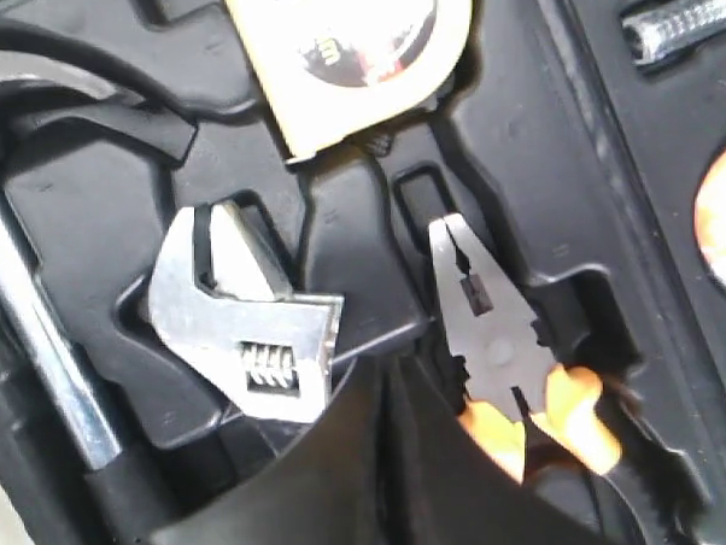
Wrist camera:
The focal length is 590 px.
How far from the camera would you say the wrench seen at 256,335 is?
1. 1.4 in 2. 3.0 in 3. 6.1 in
3
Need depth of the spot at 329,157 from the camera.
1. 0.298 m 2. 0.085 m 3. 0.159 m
3
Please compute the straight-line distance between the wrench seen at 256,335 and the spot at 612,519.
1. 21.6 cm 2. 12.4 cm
2
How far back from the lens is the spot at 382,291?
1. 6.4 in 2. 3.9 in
1
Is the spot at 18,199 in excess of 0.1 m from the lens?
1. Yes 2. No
1
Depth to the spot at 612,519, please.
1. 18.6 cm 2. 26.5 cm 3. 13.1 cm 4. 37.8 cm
1
